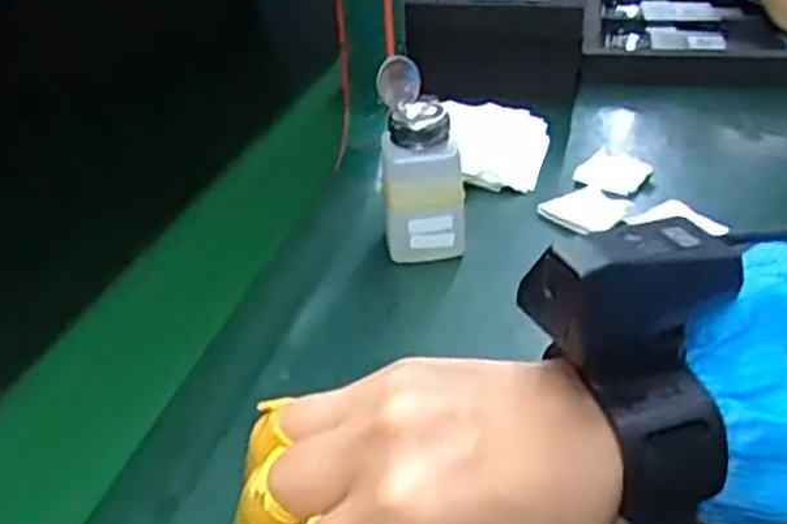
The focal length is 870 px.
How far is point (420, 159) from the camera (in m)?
0.56
